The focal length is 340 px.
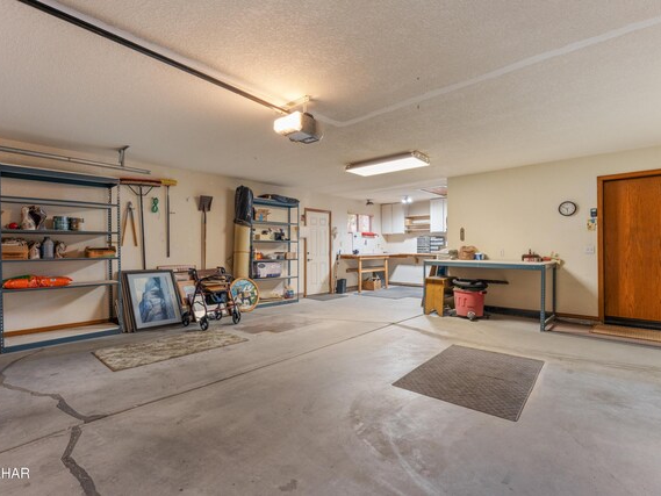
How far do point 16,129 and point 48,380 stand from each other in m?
2.95

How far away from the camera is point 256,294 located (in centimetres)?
626

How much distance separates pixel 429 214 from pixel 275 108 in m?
7.55

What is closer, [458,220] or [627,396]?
[627,396]

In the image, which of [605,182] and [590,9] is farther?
[605,182]

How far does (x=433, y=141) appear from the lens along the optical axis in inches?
172

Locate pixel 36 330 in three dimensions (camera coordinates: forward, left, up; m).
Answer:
(4.33, 3.93, -1.10)

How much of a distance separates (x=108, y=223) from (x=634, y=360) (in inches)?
270

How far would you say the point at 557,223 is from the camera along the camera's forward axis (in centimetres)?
555

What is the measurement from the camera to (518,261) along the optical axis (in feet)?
18.5

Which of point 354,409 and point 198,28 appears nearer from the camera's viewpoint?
point 198,28

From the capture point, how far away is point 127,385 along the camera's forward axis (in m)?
2.86

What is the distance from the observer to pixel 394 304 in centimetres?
702

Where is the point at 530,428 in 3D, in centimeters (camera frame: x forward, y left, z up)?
(227, -132, -119)

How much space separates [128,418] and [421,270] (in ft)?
28.9

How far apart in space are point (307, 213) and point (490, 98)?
5.60m

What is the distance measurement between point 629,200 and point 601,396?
3.69m

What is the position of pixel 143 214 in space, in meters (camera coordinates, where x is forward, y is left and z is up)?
(5.39, 3.07, 0.55)

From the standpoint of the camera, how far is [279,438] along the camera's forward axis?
82.5 inches

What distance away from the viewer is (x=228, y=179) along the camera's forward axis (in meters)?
6.54

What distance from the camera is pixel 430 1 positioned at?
6.23 ft

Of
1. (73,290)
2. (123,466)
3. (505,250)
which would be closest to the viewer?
(123,466)

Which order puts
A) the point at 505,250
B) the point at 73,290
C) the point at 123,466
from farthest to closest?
the point at 505,250 → the point at 73,290 → the point at 123,466
